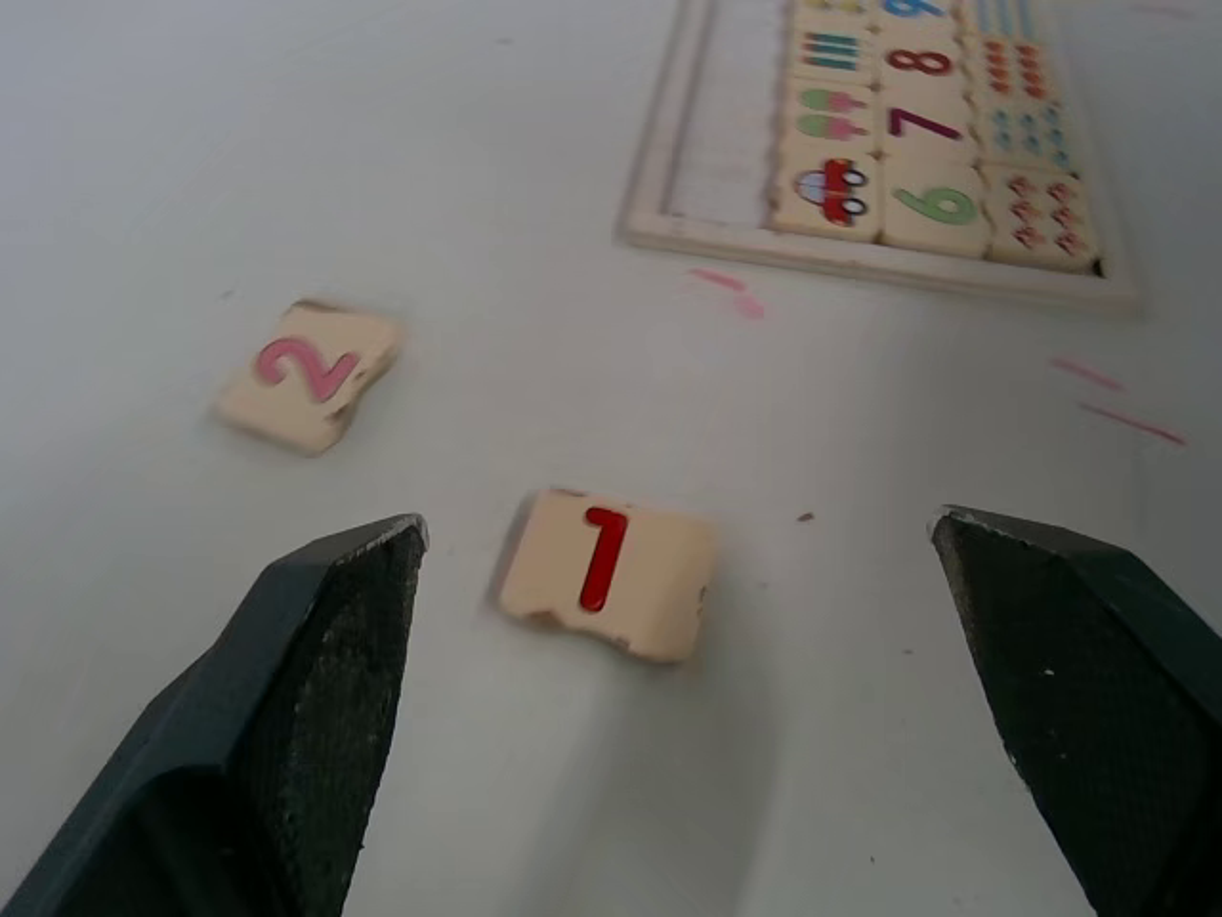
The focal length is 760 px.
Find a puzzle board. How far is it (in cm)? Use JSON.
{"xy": [902, 142], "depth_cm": 21.4}
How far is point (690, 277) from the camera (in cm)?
18.8
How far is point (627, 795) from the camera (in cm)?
12.1
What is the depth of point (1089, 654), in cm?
7.1
